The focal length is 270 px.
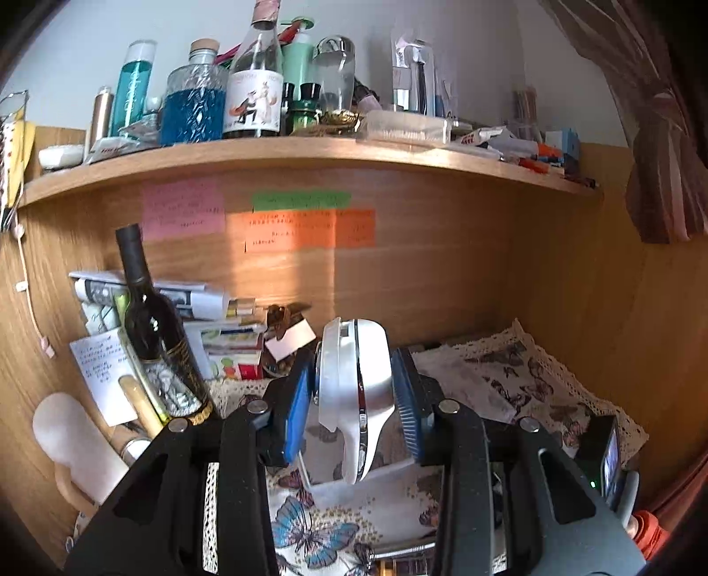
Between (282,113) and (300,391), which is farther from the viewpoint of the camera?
(282,113)

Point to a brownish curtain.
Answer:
(655,133)

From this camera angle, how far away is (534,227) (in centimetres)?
43.8

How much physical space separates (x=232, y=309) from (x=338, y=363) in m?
0.315

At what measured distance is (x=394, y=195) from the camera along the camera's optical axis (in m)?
0.419

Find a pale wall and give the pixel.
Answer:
[478, 58]

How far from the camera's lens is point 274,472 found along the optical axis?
25.6cm

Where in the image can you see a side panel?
[642, 319]

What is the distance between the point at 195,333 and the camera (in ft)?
0.928

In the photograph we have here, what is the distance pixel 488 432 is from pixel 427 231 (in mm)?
429

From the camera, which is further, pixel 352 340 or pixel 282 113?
pixel 282 113

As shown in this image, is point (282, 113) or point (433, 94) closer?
point (282, 113)

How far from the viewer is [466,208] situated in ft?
1.509

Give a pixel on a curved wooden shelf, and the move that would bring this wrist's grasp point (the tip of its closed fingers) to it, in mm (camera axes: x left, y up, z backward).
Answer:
(310, 153), offset (31, 127, -42)

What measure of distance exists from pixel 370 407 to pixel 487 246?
49.9 cm

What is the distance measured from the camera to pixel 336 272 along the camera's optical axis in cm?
44.7

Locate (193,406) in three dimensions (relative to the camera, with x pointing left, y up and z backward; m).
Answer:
(0.189, -0.141, -0.257)

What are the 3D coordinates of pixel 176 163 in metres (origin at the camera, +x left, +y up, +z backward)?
(0.125, 0.086, -0.147)

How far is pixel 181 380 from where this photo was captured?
0.791 feet

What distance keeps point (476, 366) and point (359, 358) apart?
430 millimetres

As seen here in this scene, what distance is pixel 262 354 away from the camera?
0.382 m
